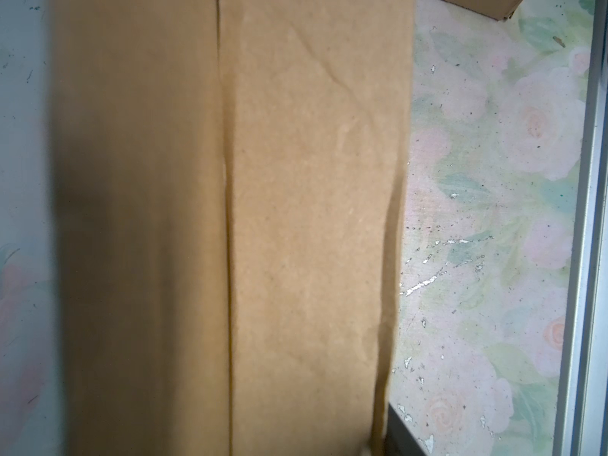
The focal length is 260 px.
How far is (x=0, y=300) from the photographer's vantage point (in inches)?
8.80

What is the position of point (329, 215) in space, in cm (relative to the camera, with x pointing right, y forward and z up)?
(0.6, 6.4, 0.3)

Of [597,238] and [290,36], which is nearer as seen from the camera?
[290,36]

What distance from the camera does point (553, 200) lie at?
0.812 ft

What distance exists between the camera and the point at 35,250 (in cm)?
22.7

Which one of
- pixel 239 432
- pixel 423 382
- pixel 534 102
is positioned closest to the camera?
pixel 239 432

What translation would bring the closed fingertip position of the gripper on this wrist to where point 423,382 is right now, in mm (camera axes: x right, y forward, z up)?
(115, 142, -79)

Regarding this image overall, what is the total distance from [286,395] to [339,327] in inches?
0.79

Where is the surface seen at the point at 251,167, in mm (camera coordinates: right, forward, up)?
(-13, 62, 13)

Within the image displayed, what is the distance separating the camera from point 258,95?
0.063 m

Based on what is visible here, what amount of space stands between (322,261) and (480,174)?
250 mm

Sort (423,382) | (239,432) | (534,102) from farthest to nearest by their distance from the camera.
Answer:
(534,102) > (423,382) > (239,432)

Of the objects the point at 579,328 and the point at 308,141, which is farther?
the point at 579,328

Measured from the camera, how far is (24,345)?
0.222 meters

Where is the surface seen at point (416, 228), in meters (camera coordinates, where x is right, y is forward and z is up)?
(0.105, 0.240, -0.002)

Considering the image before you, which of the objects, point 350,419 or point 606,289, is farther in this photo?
point 606,289

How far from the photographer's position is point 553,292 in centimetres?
24.2

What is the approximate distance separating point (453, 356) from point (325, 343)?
23.7 centimetres

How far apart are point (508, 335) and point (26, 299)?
0.448m

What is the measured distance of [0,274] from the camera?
0.225 m

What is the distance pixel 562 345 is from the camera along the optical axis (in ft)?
0.787

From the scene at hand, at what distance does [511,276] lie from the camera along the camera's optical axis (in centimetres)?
24.1

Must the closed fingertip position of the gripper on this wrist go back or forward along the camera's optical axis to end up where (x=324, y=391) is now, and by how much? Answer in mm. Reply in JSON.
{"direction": "back", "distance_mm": 28}

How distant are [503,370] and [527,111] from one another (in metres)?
0.231

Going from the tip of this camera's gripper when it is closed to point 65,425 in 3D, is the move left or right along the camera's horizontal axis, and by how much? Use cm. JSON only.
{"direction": "left", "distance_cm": 21.7}

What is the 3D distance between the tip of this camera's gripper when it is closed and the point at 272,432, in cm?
3.3
